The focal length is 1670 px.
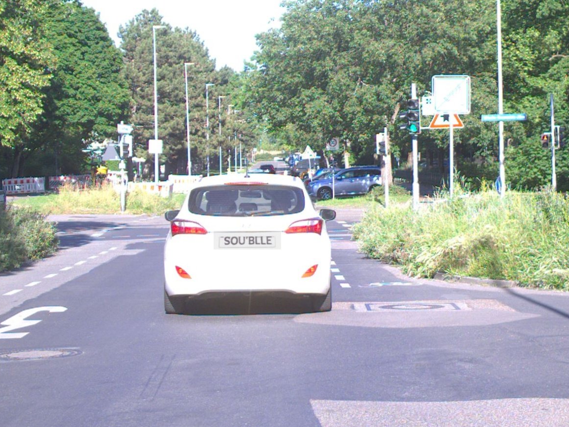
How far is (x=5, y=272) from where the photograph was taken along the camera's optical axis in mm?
27295

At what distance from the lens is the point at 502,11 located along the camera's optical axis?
7721 cm

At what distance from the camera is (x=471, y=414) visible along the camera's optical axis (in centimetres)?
1014

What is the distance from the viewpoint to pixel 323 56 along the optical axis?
73.1 metres

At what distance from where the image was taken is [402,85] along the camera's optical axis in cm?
7089

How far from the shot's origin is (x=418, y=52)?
73862 millimetres

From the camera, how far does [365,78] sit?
242 feet

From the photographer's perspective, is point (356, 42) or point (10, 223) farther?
point (356, 42)

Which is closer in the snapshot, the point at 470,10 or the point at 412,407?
the point at 412,407

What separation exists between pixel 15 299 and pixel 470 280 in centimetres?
610

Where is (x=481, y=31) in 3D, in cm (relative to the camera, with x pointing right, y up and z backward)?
(861, 791, -7304)

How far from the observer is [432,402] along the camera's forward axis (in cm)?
1085

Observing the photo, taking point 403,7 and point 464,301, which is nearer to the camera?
point 464,301

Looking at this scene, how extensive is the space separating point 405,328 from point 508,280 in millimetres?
5726

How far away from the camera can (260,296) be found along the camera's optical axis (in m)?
17.2

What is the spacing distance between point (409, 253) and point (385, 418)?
17.7m

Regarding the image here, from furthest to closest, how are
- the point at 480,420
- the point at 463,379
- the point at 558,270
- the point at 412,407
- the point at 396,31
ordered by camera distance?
the point at 396,31
the point at 558,270
the point at 463,379
the point at 412,407
the point at 480,420

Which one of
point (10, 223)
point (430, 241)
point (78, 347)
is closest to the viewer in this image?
point (78, 347)

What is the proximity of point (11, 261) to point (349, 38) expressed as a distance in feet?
159

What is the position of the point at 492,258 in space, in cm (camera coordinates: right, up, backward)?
(278, -59, -2235)

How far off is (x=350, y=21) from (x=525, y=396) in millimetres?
61917

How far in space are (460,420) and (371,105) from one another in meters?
61.9

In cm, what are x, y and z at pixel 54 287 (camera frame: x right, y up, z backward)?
(-317, -102, -2319)
